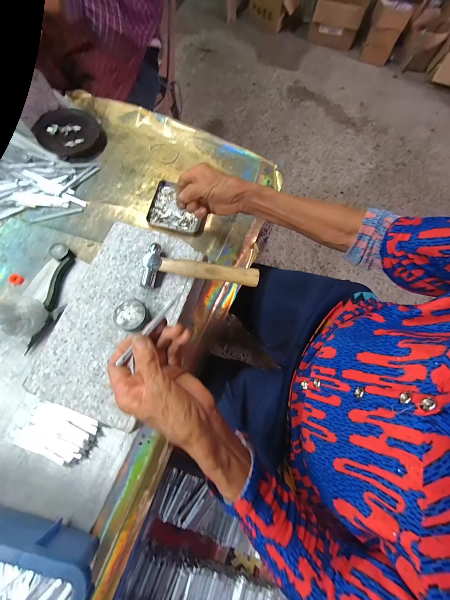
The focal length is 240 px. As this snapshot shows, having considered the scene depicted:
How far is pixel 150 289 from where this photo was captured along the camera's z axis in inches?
12.34

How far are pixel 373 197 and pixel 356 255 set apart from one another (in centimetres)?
102.1

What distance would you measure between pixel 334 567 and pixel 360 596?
0.03m

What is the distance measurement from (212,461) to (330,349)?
203mm

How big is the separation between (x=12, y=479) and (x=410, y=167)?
5.649 feet

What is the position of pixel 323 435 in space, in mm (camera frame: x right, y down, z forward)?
(114, 156, 273)

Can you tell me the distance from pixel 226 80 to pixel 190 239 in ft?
5.45

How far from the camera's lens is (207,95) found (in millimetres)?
1386

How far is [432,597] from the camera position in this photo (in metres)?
0.14

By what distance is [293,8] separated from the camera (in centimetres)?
153.4

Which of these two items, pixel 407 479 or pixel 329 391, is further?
pixel 329 391

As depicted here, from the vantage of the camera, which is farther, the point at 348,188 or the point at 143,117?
the point at 348,188

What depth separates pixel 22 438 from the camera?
321 millimetres

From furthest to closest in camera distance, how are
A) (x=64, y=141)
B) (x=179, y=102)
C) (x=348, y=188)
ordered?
(x=348, y=188) → (x=179, y=102) → (x=64, y=141)

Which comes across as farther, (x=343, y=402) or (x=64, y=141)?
(x=64, y=141)

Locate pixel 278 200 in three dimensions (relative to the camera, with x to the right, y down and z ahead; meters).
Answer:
(0.076, -0.142, 0.339)

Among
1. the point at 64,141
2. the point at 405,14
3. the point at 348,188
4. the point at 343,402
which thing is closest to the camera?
the point at 343,402

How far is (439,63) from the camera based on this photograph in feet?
4.11

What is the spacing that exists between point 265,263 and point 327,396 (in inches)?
30.07

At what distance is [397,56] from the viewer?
142.3cm

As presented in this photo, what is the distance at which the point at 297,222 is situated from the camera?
34.9cm

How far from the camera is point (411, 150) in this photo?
1.20 meters

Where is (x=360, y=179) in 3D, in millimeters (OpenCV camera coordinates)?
(657, -588, 1151)
